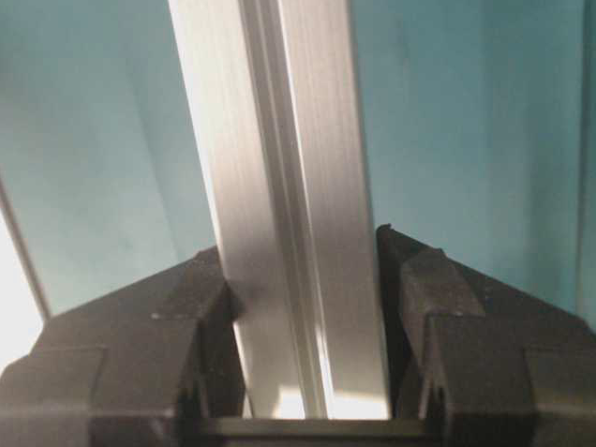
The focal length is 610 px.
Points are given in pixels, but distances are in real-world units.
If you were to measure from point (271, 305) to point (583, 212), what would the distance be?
43.4cm

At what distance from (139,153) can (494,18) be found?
0.285 m

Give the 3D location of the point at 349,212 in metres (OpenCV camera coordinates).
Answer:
(0.009, -0.002, 0.110)

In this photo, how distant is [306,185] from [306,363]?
37 millimetres

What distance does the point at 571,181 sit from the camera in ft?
1.556

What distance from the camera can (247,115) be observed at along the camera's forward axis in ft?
0.345

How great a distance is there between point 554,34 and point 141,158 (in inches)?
12.70

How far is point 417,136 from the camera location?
1.540 feet

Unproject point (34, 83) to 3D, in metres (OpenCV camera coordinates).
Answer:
(-0.203, -0.107, 0.468)

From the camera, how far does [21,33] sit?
0.454 m

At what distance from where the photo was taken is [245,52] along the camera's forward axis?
4.00 inches

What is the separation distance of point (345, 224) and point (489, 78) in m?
0.380

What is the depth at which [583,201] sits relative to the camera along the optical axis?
1.573 feet

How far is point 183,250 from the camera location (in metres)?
0.516

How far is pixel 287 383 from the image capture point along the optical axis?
12.2 centimetres

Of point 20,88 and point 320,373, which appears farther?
point 20,88

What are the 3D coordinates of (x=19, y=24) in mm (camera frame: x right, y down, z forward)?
(-207, -148, 452)

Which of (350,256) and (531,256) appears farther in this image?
(531,256)

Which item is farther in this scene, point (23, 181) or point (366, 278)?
point (23, 181)

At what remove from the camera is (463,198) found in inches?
19.10

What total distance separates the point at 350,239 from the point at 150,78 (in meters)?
0.389
